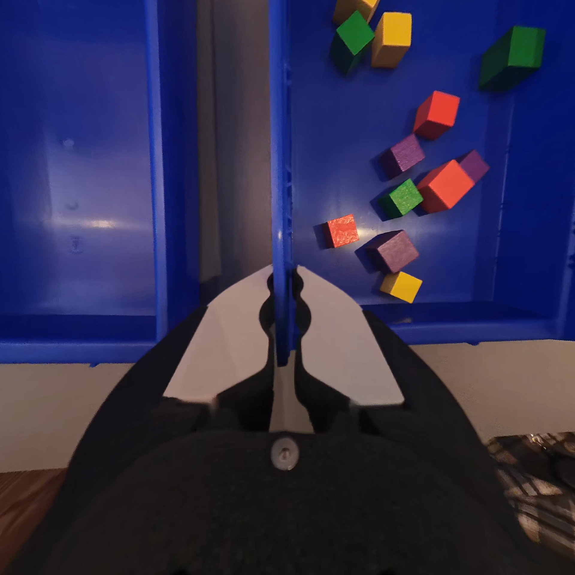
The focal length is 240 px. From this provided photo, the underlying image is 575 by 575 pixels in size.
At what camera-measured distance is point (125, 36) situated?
6.76 inches

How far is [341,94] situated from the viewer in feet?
0.615

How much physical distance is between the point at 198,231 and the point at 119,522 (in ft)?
0.545

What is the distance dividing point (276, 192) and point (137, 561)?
4.29 inches

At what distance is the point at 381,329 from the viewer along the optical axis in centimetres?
8.6

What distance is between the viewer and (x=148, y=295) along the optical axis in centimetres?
19.8

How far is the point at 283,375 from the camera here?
21.8cm

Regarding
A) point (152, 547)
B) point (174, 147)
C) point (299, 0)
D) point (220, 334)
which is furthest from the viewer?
point (299, 0)

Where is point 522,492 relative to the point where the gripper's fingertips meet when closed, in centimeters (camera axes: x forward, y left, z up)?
(10.5, -24.2, -22.1)

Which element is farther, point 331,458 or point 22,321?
point 22,321

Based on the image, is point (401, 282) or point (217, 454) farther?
point (401, 282)

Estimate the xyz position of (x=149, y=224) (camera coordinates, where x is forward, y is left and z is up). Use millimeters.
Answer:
(193, 110, 51)

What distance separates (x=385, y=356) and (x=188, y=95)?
184 mm

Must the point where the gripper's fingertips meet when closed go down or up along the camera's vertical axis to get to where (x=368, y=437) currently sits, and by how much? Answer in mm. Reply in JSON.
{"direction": "down", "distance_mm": 42}

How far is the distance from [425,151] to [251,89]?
14.7 centimetres

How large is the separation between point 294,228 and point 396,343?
137 millimetres

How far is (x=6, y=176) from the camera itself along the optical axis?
0.177 m

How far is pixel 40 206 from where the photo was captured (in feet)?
0.604

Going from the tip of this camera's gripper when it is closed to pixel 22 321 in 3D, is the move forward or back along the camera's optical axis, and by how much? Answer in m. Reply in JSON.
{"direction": "forward", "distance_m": 0.035}

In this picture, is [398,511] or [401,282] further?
[401,282]

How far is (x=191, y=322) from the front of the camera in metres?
0.087

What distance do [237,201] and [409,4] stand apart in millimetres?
197

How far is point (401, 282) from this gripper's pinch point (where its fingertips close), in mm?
102

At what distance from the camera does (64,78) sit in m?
0.172

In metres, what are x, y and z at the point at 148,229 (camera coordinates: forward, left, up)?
(0.194, 0.111, 0.046)

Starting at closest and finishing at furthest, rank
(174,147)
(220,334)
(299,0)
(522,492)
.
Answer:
1. (220,334)
2. (174,147)
3. (299,0)
4. (522,492)

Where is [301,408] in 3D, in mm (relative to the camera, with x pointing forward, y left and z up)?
(224, -13, -113)
